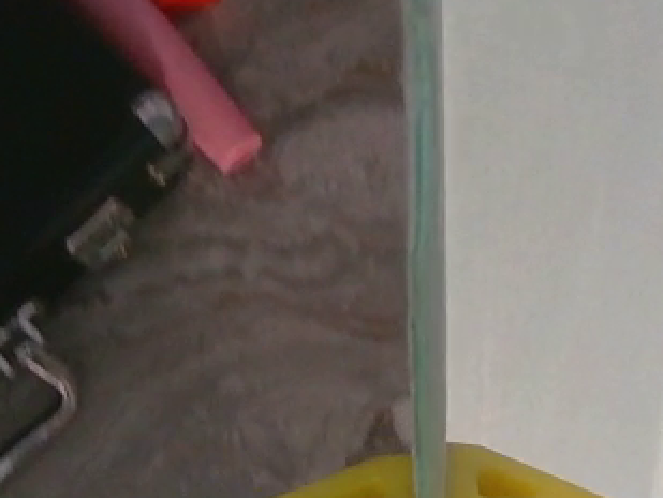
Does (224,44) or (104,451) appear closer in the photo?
(104,451)

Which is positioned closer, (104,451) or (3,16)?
(3,16)

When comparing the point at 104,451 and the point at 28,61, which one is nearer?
the point at 28,61

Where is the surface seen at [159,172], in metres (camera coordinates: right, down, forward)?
(-0.066, -0.030, 0.330)

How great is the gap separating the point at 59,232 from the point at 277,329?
0.323ft

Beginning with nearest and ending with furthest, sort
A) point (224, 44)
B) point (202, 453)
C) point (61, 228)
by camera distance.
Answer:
point (61, 228)
point (202, 453)
point (224, 44)

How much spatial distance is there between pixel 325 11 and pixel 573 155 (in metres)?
0.133

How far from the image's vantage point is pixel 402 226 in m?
0.367

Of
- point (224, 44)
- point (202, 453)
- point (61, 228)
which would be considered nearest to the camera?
point (61, 228)

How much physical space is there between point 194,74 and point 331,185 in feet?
0.247

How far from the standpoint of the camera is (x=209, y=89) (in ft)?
1.172

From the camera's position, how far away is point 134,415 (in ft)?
1.154

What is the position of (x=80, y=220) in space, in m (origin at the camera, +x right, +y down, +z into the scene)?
(-0.089, -0.011, 0.309)

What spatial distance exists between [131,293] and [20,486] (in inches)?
3.33

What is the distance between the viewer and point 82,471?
348 millimetres

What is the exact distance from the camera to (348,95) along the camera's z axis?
14.93 inches

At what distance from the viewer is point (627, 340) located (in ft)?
1.166

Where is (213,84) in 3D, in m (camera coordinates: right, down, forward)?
(-0.050, -0.070, 0.360)

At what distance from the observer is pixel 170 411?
1.155 feet

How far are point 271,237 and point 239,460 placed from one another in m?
0.092

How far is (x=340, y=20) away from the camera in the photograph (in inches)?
15.23

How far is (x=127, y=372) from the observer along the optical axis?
1.165 ft

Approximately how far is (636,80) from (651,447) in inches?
6.45
